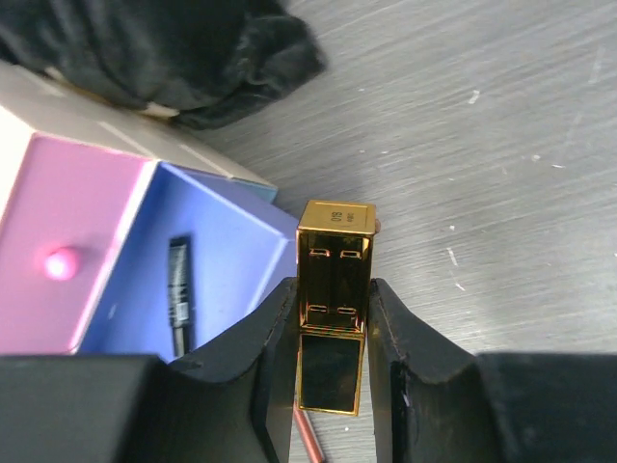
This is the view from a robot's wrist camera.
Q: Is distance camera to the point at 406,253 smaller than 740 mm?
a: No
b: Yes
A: b
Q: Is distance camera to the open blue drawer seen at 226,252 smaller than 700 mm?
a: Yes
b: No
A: a
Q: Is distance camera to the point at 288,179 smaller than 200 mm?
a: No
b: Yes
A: a
